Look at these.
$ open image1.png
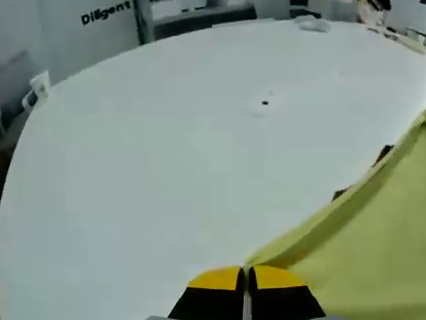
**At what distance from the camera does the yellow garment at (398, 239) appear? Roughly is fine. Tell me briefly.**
Its depth is about 111 mm.

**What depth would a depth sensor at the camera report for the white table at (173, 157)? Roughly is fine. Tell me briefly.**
The camera is 250 mm from the white table at (173, 157).

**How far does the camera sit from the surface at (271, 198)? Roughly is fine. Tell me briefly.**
It's 196 mm away.

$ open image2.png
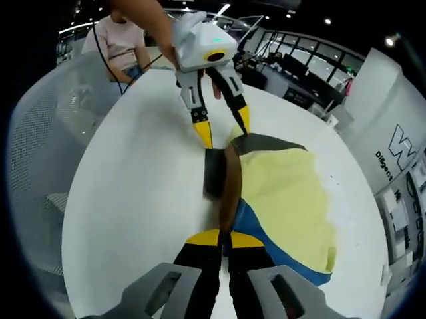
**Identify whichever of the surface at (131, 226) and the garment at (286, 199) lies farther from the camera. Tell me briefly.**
The garment at (286, 199) is deeper.

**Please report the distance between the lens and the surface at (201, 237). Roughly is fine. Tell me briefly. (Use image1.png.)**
It's 177 mm away.

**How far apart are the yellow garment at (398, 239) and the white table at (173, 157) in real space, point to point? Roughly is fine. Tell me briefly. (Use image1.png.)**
My estimate is 239 mm.

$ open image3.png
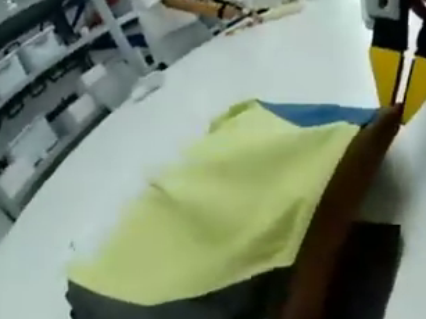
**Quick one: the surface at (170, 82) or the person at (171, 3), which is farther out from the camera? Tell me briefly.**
That's the person at (171, 3).

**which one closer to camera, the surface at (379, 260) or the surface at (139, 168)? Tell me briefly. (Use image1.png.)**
The surface at (379, 260).

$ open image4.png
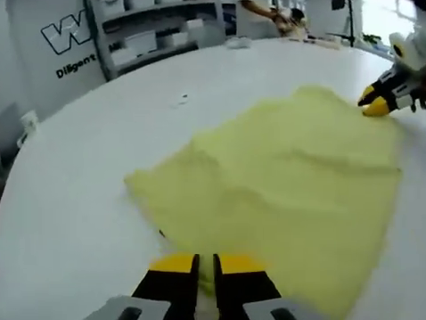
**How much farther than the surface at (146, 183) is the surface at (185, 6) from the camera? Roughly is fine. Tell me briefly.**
Looks like 1920 mm.

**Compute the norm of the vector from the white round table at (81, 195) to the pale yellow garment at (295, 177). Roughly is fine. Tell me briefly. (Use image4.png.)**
I get 242 mm.

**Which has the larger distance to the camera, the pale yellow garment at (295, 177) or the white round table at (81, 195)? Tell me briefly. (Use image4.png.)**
My answer is the white round table.

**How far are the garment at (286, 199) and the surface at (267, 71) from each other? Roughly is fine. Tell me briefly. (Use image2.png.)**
Just about 2638 mm.

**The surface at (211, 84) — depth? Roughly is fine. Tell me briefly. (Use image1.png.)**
The camera is 371 mm from the surface at (211, 84).

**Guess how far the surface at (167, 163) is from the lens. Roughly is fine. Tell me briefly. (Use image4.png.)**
I'd say 205 mm.

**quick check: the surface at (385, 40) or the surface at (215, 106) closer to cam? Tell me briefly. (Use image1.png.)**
The surface at (215, 106), it seems.

